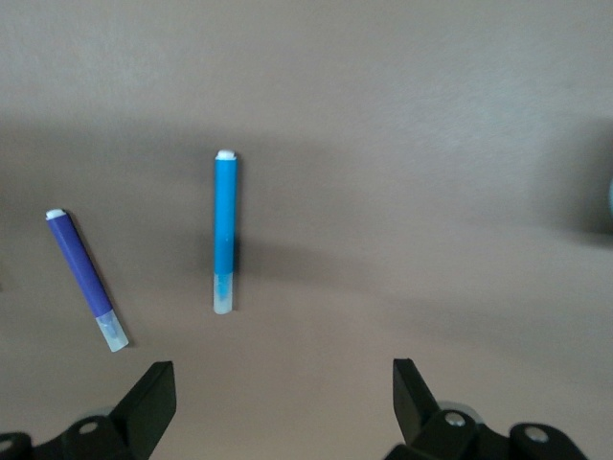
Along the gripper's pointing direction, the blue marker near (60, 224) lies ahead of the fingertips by 15.0 cm.
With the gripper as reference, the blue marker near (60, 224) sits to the left.
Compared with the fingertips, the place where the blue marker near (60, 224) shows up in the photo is higher.
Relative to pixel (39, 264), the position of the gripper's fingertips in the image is lower.
